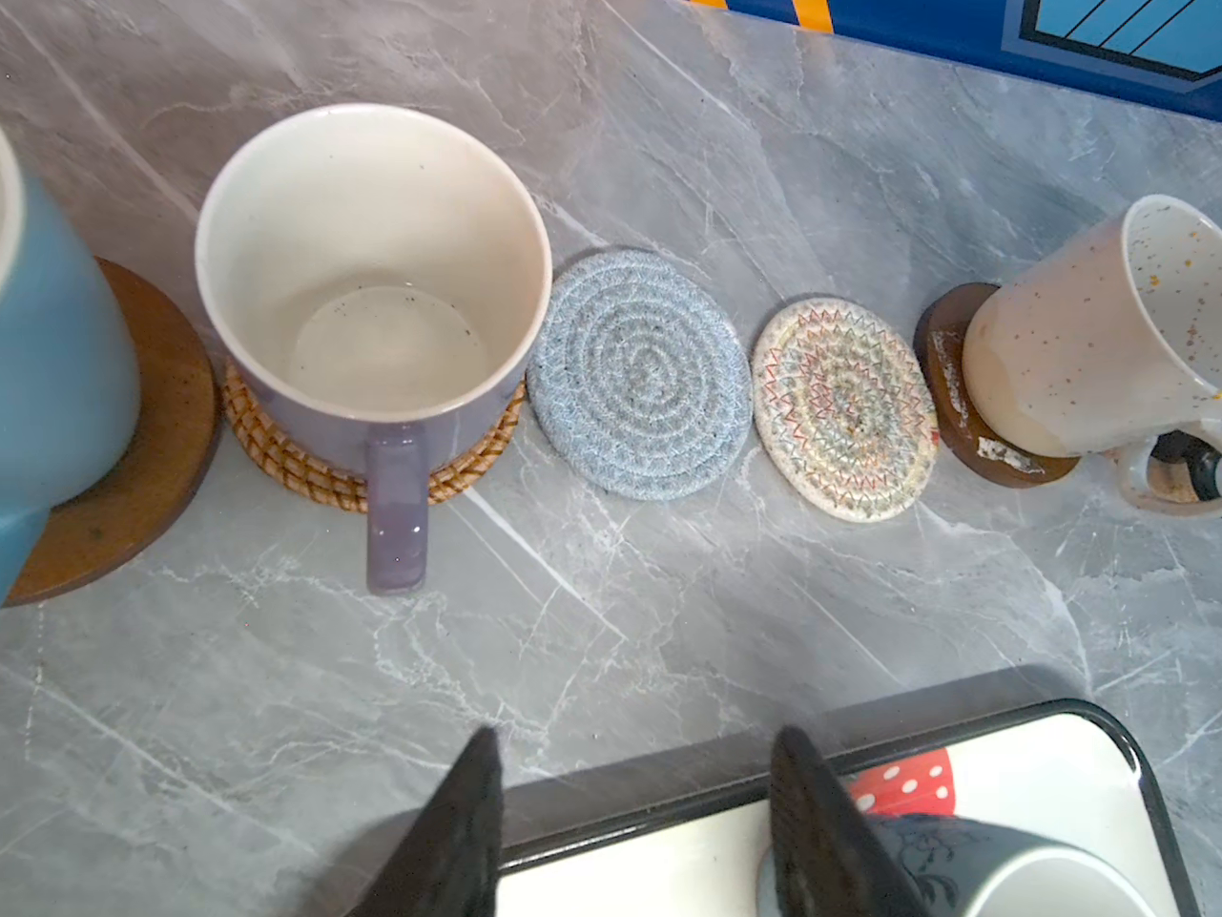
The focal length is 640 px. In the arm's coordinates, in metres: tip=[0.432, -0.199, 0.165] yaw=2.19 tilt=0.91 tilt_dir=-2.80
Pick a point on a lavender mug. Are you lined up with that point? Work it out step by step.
Lavender mug: pixel (373, 239)
Going straight down, the gripper lands at: (488, 726)
Offset right in the picture: about -0.059 m
Offset up in the picture: about 0.145 m
Picture right, in the arm's axes = (cos(yaw), sin(yaw)) = (cos(2.19), sin(2.19)) = (-0.580, 0.814)
Picture up, in the arm's axes = (-sin(yaw), cos(yaw)) = (-0.814, -0.580)
Move = offset right * picture right + offset up * picture up = -0.059 * (-0.580, 0.814) + 0.145 * (-0.814, -0.580) = (-0.084, -0.132) m
Target = tip + move = (0.432, -0.199) + (-0.084, -0.132) = (0.348, -0.331) m
Length of the move = sqrt((-0.084)^2 + (-0.132)^2) = 0.156 m
Lined up (within 0.02 m)? 0.156 >= 0.02, so no
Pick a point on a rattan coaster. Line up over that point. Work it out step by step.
Rattan coaster: pixel (258, 442)
Going straight down, the gripper lands at: (488, 726)
Offset right in the picture: about -0.088 m
Offset up in the picture: about 0.086 m
Picture right, in the arm's axes = (cos(yaw), sin(yaw)) = (cos(2.19), sin(2.19)) = (-0.580, 0.814)
Picture up, in the arm's axes = (-sin(yaw), cos(yaw)) = (-0.814, -0.580)
Move = offset right * picture right + offset up * picture up = -0.088 * (-0.580, 0.814) + 0.086 * (-0.814, -0.580) = (-0.019, -0.122) m
Target = tip + move = (0.432, -0.199) + (-0.019, -0.122) = (0.413, -0.321) m
Length of the move = sqrt((-0.019)^2 + (-0.122)^2) = 0.123 m
Lined up before the move (within 0.02 m)? 0.123 >= 0.02, so no
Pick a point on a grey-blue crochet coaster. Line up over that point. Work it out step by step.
Grey-blue crochet coaster: pixel (640, 378)
Going straight down, the gripper lands at: (488, 726)
Offset right in the picture: about 0.052 m
Offset up in the picture: about 0.128 m
Picture right, in the arm's axes = (cos(yaw), sin(yaw)) = (cos(2.19), sin(2.19)) = (-0.580, 0.814)
Picture up, in the arm's axes = (-sin(yaw), cos(yaw)) = (-0.814, -0.580)
Move = offset right * picture right + offset up * picture up = 0.052 * (-0.580, 0.814) + 0.128 * (-0.814, -0.580) = (-0.134, -0.032) m
Target = tip + move = (0.432, -0.199) + (-0.134, -0.032) = (0.298, -0.231) m
Length of the move = sqrt((-0.134)^2 + (-0.032)^2) = 0.138 m
Lined up before the move (within 0.02 m)? 0.138 >= 0.02, so no
